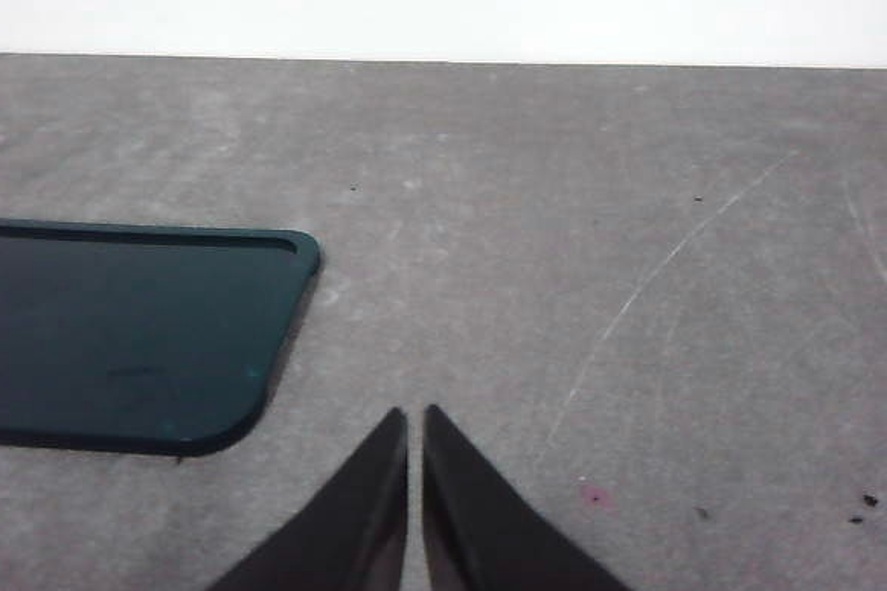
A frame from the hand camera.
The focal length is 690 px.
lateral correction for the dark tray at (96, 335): Left
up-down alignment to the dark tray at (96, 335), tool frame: Down by 3.0 inches
